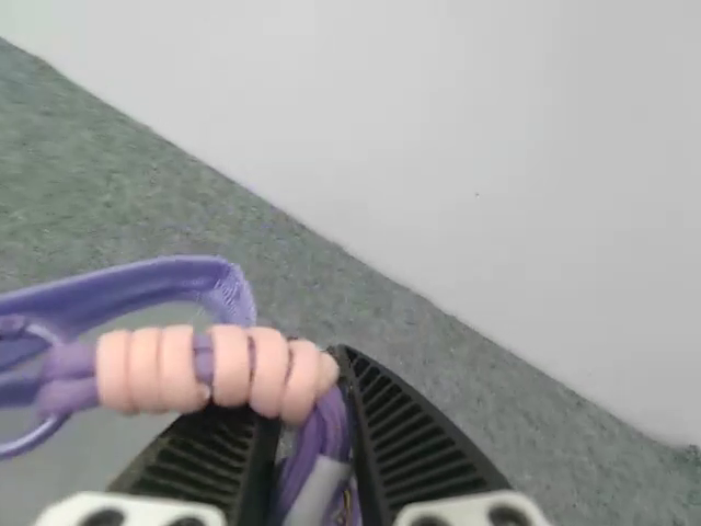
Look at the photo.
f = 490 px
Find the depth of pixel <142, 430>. 306 millimeters
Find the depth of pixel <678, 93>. 345 millimeters
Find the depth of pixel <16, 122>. 399 millimeters
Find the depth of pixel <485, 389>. 469 millimeters
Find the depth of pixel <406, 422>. 96 millimeters
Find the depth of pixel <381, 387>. 109 millimeters
